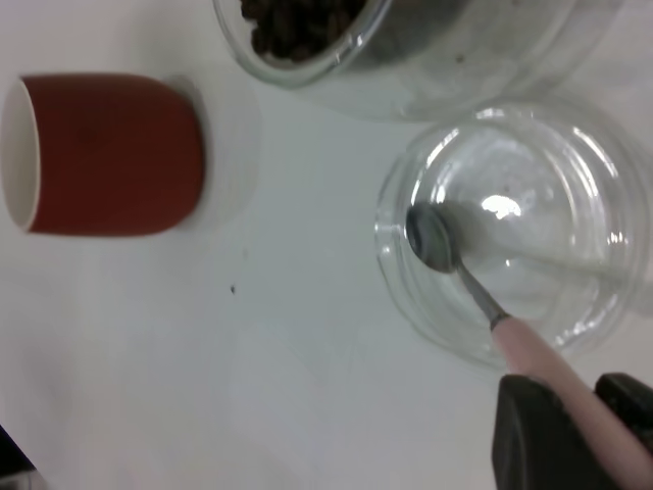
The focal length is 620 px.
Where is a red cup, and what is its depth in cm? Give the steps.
Pixel: (103, 150)
Edges: (102, 75), (102, 235)
Size in the image = 235 − 75 = 160 px
Actual size ≈ 8.5 cm
Depth = focal length × actual size / size in the image = 620 × 8.5 / 160 = 32.9 cm
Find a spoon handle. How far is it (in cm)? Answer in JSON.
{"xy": [615, 448], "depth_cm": 11.4}
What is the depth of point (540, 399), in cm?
11.0
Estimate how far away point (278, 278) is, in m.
0.311
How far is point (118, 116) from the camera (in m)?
0.316
